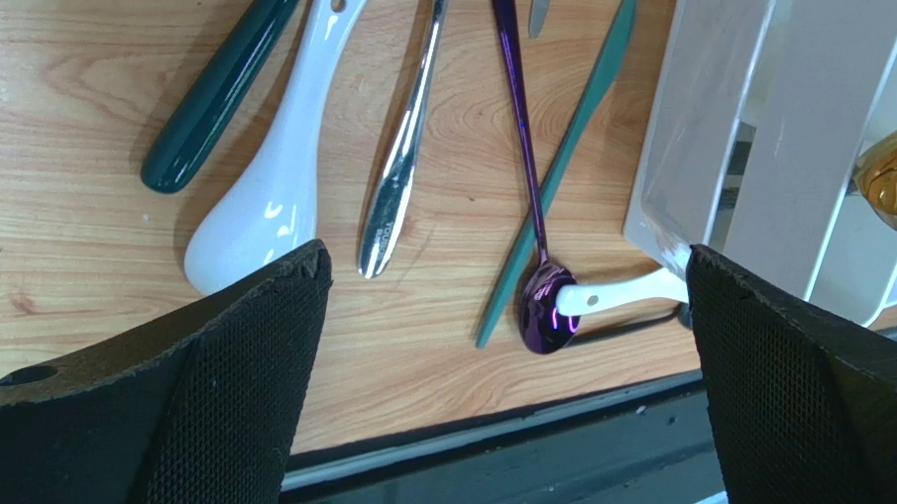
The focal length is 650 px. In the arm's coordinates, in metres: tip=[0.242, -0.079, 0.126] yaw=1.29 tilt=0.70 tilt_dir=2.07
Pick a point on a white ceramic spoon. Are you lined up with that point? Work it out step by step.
White ceramic spoon: pixel (275, 170)
Going straight down, the gripper lands at: (344, 116)
Offset right in the image ≈ -0.030 m
Offset up in the image ≈ -0.012 m
Image right, in the arm's axes = (cos(yaw), sin(yaw)) = (cos(1.29), sin(1.29)) = (0.277, 0.961)
Image up, in the arm's axes = (-sin(yaw), cos(yaw)) = (-0.961, 0.277)
Move = offset right × image right + offset up × image up = -0.030 × (0.277, 0.961) + (-0.012) × (-0.961, 0.277) = (0.003, -0.032) m
New position = tip + move = (0.242, -0.079) + (0.003, -0.032) = (0.245, -0.111) m
Distance to move = √(0.003² + (-0.032)²) = 0.032 m
Lined up (within 0.02 m)? 0.032 ≥ 0.02, so no
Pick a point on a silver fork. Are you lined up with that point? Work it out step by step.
Silver fork: pixel (426, 66)
Going straight down, the gripper lands at: (344, 116)
Offset right in the image ≈ 0.033 m
Offset up in the image ≈ 0.016 m
Image right, in the arm's axes = (cos(yaw), sin(yaw)) = (cos(1.29), sin(1.29)) = (0.277, 0.961)
Image up, in the arm's axes = (-sin(yaw), cos(yaw)) = (-0.961, 0.277)
Move = offset right × image right + offset up × image up = 0.033 × (0.277, 0.961) + 0.016 × (-0.961, 0.277) = (-0.006, 0.036) m
New position = tip + move = (0.242, -0.079) + (-0.006, 0.036) = (0.236, -0.043) m
Distance to move = √((-0.006)² + 0.036²) = 0.036 m
Lined up (within 0.02 m)? 0.036 ≥ 0.02, so no
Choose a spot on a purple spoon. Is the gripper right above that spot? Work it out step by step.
Purple spoon: pixel (522, 143)
Going straight down, the gripper lands at: (344, 116)
Offset right in the image ≈ 0.079 m
Offset up in the image ≈ -0.024 m
Image right, in the arm's axes = (cos(yaw), sin(yaw)) = (cos(1.29), sin(1.29)) = (0.277, 0.961)
Image up, in the arm's axes = (-sin(yaw), cos(yaw)) = (-0.961, 0.277)
Move = offset right × image right + offset up × image up = 0.079 × (0.277, 0.961) + (-0.024) × (-0.961, 0.277) = (0.045, 0.069) m
New position = tip + move = (0.242, -0.079) + (0.045, 0.069) = (0.287, -0.010) m
Distance to move = √(0.045² + 0.069²) = 0.082 m
Lined up (within 0.02 m)? 0.082 ≥ 0.02, so no
